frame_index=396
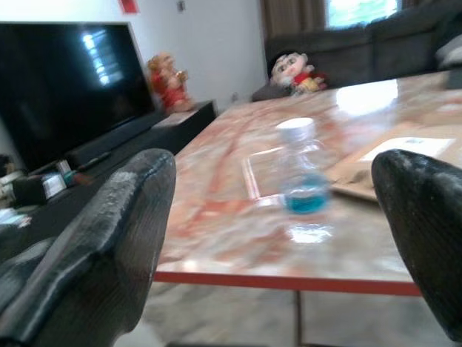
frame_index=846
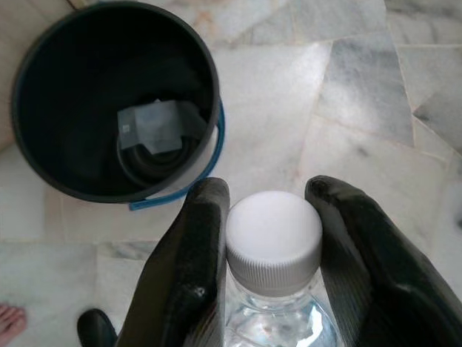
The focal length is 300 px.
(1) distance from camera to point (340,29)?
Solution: Around 71.1 centimetres.
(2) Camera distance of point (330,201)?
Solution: Around 7.9 centimetres.
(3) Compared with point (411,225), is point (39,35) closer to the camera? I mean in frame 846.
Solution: Yes.
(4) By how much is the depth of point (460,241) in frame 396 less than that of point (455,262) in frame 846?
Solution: 58.6 centimetres.
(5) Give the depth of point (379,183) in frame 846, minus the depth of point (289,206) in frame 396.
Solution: 35.8 centimetres.
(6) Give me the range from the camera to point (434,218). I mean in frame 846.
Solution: Around 66.0 centimetres.
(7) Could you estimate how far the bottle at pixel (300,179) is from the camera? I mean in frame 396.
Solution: Around 29.7 centimetres.
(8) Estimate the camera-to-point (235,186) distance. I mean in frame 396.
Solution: Around 48.9 centimetres.
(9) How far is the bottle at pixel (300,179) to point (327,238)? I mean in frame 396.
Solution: Around 7.8 centimetres.
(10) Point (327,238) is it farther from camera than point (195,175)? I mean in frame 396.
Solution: No.
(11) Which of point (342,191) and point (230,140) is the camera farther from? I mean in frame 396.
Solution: Point (230,140).
